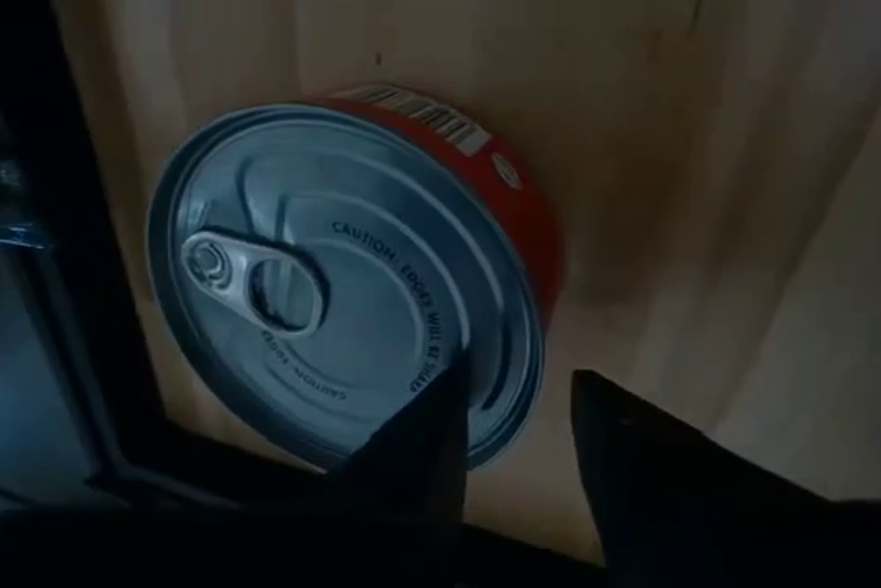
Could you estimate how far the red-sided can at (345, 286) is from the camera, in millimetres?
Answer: 100 mm, roughly.
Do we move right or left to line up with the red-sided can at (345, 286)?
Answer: For the red-sided can at (345, 286), it's left.
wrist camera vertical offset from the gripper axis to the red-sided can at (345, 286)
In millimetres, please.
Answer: You need 23 mm up.
